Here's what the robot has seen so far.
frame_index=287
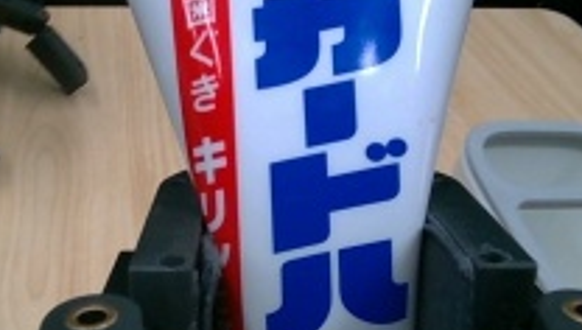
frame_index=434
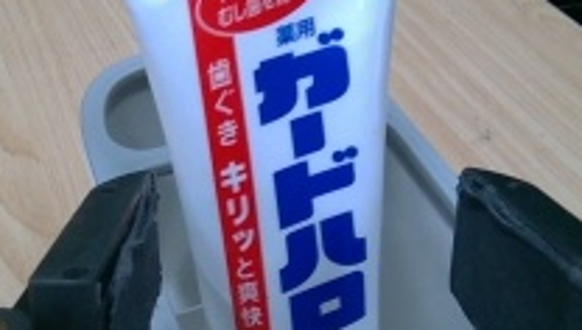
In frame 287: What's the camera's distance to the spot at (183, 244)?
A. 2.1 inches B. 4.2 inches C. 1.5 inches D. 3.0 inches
D
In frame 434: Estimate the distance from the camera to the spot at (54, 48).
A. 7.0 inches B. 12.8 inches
B
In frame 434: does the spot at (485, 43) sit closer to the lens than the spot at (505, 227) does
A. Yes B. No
B
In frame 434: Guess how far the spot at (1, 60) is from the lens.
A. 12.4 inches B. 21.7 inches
A
